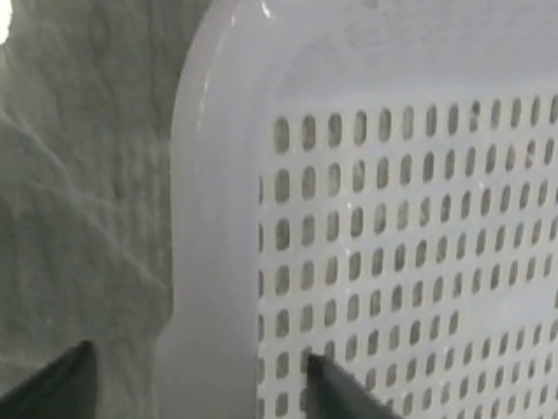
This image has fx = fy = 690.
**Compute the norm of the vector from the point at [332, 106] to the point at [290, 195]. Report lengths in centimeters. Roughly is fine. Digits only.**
3

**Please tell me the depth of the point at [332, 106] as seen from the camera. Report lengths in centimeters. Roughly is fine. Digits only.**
21

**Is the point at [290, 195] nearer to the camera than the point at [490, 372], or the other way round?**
point at [290, 195]

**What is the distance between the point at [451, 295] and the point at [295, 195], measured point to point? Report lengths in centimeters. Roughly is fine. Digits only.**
9

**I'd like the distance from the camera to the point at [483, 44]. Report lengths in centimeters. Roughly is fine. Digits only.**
24

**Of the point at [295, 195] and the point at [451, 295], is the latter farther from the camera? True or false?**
true

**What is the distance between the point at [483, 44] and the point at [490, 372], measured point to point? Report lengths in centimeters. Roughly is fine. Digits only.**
14

